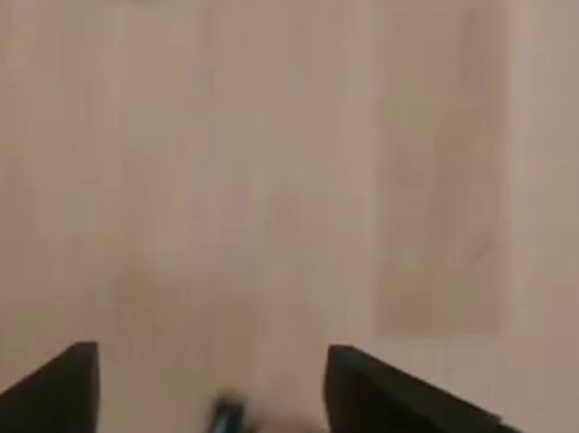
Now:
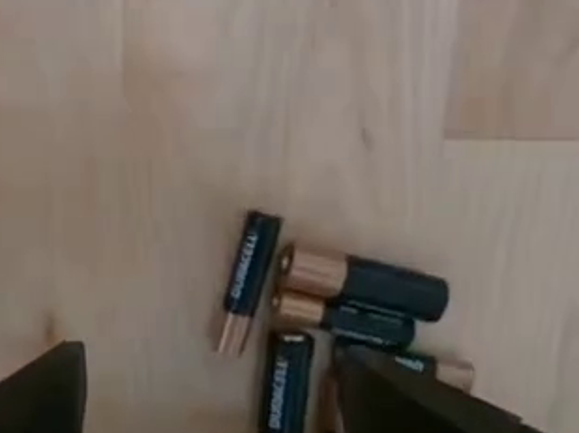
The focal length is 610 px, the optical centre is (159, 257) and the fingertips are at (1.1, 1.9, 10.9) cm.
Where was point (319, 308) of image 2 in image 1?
out of view
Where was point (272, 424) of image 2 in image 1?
out of view
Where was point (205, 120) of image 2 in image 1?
[183, 318]
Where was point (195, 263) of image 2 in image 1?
out of view
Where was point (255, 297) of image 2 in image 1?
out of view
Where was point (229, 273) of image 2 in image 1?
out of view
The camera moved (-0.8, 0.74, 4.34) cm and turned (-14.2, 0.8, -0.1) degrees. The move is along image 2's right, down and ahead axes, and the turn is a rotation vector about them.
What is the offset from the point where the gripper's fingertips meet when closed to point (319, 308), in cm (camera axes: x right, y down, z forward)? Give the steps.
Same point in image 1: out of view, so can't triangulate
Estimated depth ≈ 17.9 cm
Right of the camera = (x - centre x) × depth / focal length = (319 - 159) × 17.9 / 610 = 4.7 cm
Down from the camera = (y - centre y) × depth / focal length = (308 - 257) × 17.9 / 610 = 1.5 cm
Offset = (right, down, depth) - fingertips = (4.7, 1.5, 17.9) - (1.1, 1.9, 10.9) = (3.6, -0.4, 7.0) cm
Between the fingers? no
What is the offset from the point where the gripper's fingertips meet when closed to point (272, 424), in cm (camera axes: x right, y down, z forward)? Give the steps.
Same point in image 1: out of view, so can't triangulate
Estimated depth ≈ 18.3 cm
Right of the camera = (x - centre x) × depth / focal length = (272 - 159) × 18.3 / 610 = 3.4 cm
Down from the camera = (y - centre y) × depth / focal length = (424 - 257) × 18.3 / 610 = 5.0 cm
Offset = (right, down, depth) - fingertips = (3.4, 5.0, 18.3) - (1.1, 1.9, 10.9) = (2.3, 3.1, 7.4) cm
Between the fingers? no
